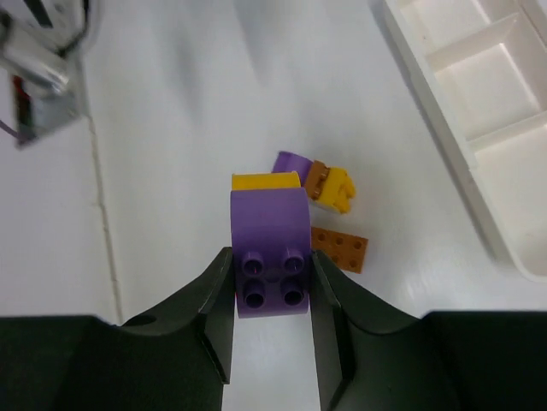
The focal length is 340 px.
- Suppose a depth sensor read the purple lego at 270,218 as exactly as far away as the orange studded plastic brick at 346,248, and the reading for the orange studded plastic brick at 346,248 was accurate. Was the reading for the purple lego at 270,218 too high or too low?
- too high
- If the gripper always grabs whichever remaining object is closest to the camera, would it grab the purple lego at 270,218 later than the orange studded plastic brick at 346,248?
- no
